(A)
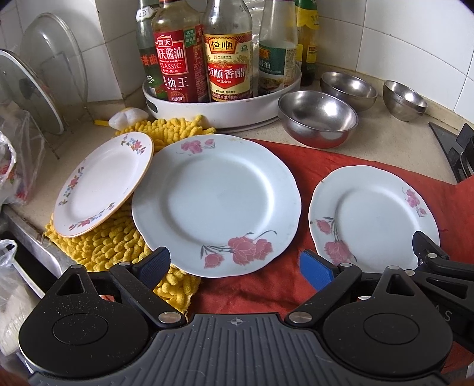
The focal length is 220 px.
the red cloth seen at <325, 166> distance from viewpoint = 0.278 m.
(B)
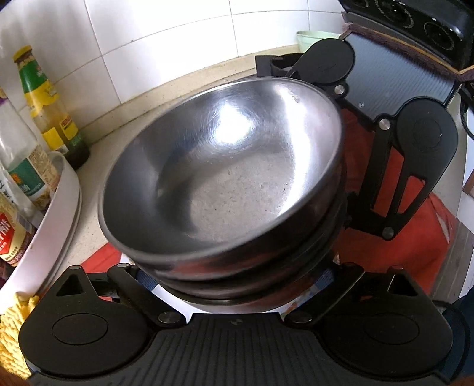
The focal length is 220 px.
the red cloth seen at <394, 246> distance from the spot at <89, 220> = 0.362 m.
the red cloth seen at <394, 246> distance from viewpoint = 0.174 m.
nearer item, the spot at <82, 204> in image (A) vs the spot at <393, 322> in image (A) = The spot at <393, 322> in image (A).
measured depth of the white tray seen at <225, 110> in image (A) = 0.288 m.
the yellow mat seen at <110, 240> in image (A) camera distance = 0.210 m.
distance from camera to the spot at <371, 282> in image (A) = 0.083 m.
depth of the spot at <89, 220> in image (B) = 0.252 m.
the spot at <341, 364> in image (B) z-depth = 0.039 m.
